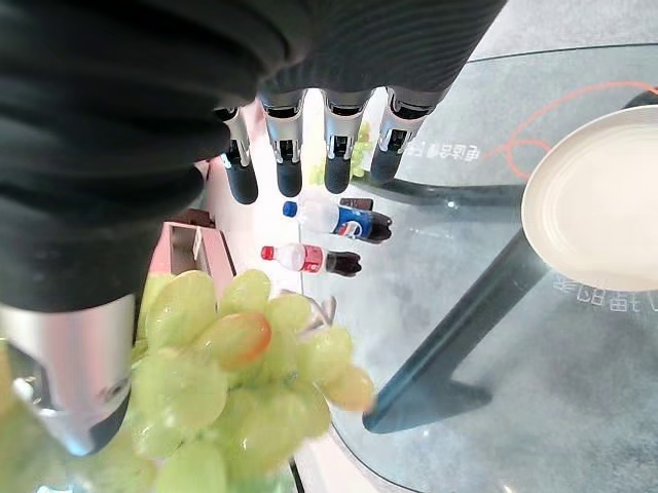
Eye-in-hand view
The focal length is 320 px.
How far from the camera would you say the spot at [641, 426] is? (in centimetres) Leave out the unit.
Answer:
32.3
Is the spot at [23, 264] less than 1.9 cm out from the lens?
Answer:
Nope
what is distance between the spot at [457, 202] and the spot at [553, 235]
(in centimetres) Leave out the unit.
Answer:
17.1
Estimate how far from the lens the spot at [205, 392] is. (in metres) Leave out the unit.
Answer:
0.077
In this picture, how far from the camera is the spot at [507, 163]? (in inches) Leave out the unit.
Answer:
18.4
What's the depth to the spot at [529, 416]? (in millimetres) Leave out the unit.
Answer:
410
